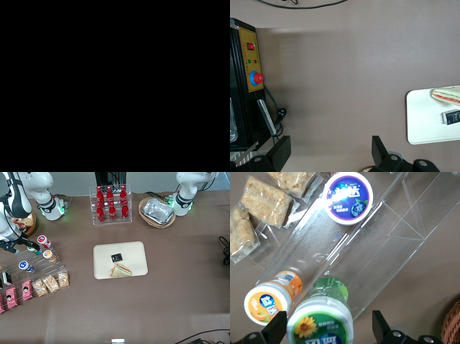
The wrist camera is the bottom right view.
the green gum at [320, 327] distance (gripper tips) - 0.040 meters.
